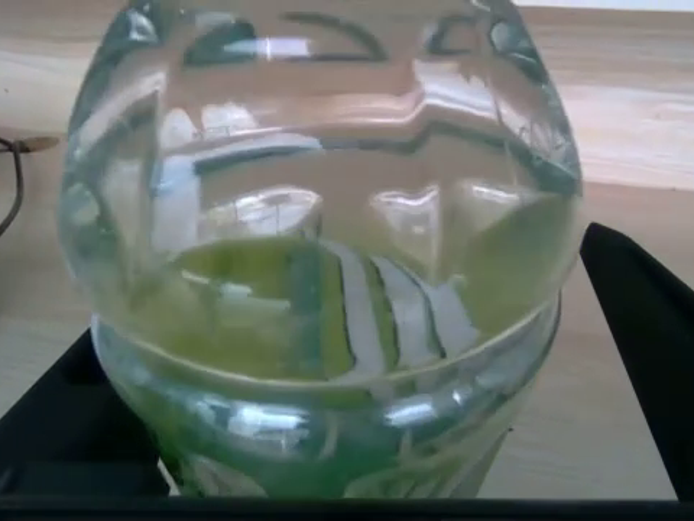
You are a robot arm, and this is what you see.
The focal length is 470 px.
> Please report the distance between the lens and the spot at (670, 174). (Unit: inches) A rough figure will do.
About 17 in.
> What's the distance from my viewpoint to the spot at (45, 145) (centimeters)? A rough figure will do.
About 55 cm.
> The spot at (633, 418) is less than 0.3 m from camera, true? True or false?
True.
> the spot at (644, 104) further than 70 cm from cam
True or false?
False.
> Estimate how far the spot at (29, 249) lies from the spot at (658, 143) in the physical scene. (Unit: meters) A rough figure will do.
About 0.53 m.
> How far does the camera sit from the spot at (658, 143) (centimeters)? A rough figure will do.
About 41 cm.
